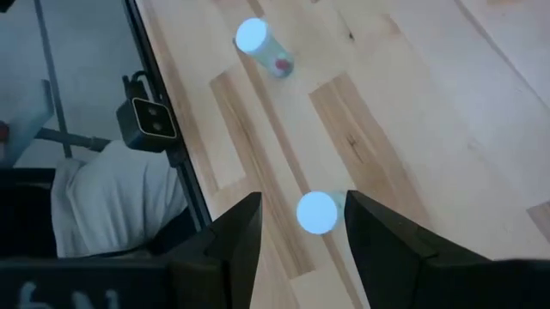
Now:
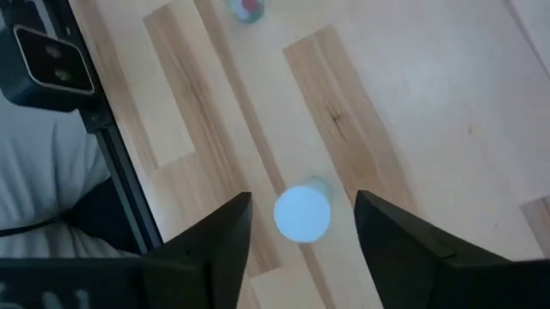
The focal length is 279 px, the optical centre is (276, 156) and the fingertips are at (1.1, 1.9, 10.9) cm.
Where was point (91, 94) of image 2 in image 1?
[175, 138]
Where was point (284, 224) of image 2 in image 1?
[303, 220]
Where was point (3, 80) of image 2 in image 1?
[124, 133]
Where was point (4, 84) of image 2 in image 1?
[125, 135]
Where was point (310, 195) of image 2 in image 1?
[323, 198]
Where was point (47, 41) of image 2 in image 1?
[149, 105]
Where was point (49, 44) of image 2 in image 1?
[150, 106]
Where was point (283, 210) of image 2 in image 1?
[302, 211]
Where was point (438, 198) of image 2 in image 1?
[447, 205]
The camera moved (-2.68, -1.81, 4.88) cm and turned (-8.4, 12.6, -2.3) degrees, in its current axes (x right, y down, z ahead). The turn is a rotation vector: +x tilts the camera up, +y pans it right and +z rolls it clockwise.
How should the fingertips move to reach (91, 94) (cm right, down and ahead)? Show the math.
Match in image 1: (175, 138)
Lens distortion: small
Without the rotation = (175, 138) rotated by (8.4, -12.6, 2.3) degrees = (97, 85)
Parallax in y = 85 - 94 = -9 px, too small to triangulate
Depth ~ 20.7 cm
Right of the camera ~ -13.9 cm
Down from the camera ~ -4.6 cm
Offset = (right, down, depth) - fingertips = (-13.9, -4.6, 20.7) - (1.1, 1.9, 10.9) = (-15.0, -6.5, 9.8) cm
Is that point where the fingertips would close? no
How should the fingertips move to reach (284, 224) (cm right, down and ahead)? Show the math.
Match in image 1: (303, 220)
Lens distortion: small
Without the rotation = (303, 220) rotated by (8.4, -12.6, 2.3) degrees = (240, 178)
Parallax in y = 178 - 224 = -46 px
Pixels from centre = 178 - 156 = 22 px
Depth = (focal length * move down - pixels from centre * move ahead) / parallax = (279 * (-1.81) - 22 * 4.88) / (-46) = (-504.99 - 107.36) / (-46) = -612.35 / (-46) = 13.3 cm
Right of the camera = (x - centre x) * depth / focal length = (284 - 276) * 13.3 / 279 = 0.4 cm
Down from the camera = (y - centre y) * depth / focal length = (224 - 156) * 13.3 / 279 = 3.2 cm
Offset = (right, down, depth) - fingertips = (0.4, 3.2, 13.3) - (1.1, 1.9, 10.9) = (-0.7, 1.3, 2.4) cm
Is that point where the fingertips would close? no
